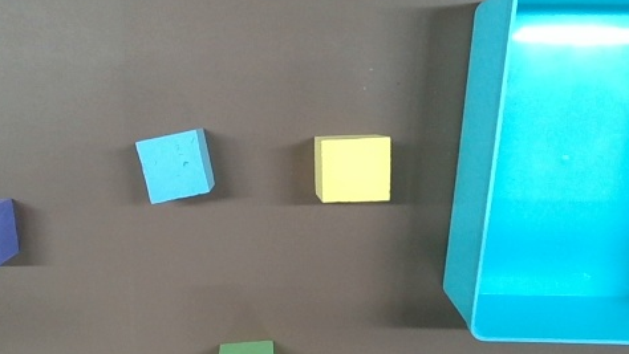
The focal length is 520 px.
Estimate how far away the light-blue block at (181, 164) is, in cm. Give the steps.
True size: about 6.3 cm
Opposite edges: (144, 173), (209, 159)
Apparent size = sqrt((209 - 144)^2 + (173 - 159)^2) = 66 px
Depth = focal length * true size / apparent size = 520 * 6.3 / 66 = 49.6 cm
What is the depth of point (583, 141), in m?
0.52
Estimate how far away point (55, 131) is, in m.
0.54
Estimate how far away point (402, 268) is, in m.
0.56
